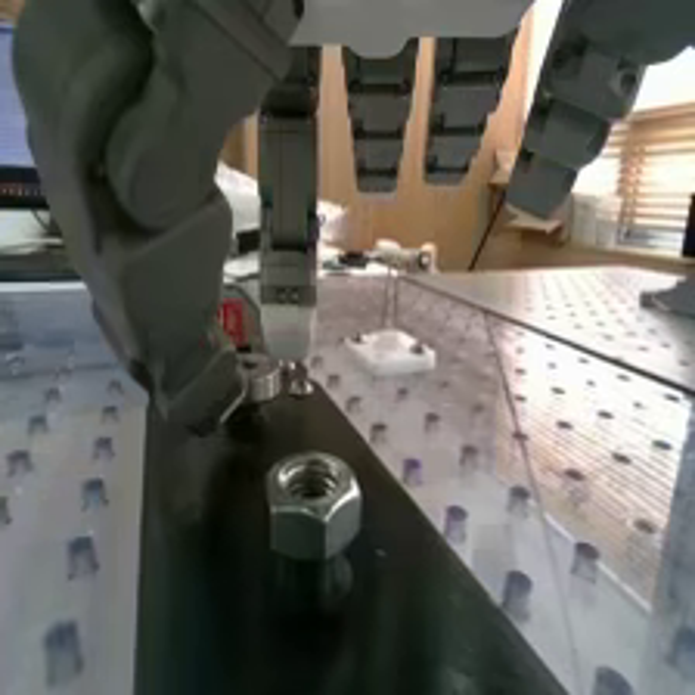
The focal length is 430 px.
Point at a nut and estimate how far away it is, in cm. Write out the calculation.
Position in the image: (330, 513)
Edge pixels: (271, 507), (361, 507)
Size in pixels = 361 - 271 = 90 px
Physical size ~ 1.8 cm
Distance from the camera = focal length * physical size / size in pixels = 430 * 1.8 / 90 = 8.6 cm
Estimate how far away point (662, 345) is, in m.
0.28
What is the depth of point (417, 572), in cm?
9.3
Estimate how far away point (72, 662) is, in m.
0.08
